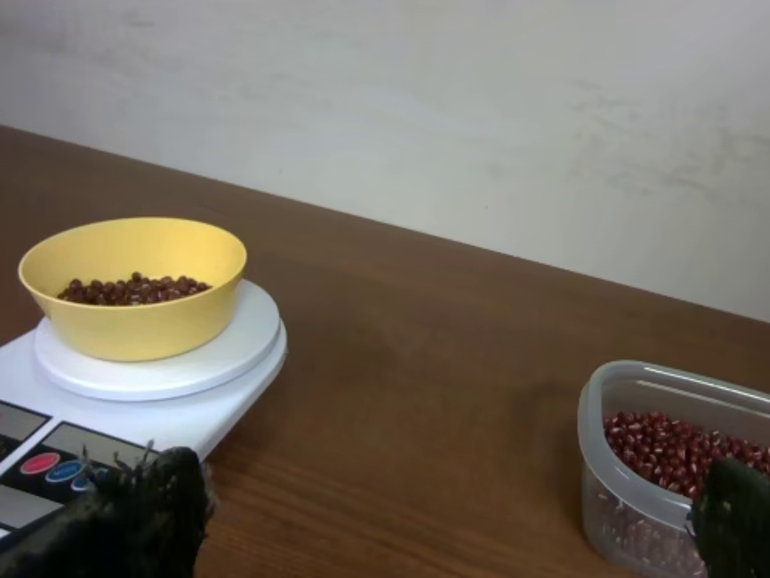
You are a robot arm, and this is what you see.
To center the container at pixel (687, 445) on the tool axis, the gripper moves 13.5 cm right and 14.1 cm down.
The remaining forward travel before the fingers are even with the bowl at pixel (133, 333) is 17.5 cm.
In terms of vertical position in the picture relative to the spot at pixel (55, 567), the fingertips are further up.
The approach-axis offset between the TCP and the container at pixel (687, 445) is 17.0 cm.
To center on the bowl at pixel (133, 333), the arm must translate left.
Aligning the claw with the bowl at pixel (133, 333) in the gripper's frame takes 17.9 cm left and 6.9 cm down.
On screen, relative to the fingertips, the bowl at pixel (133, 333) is higher.
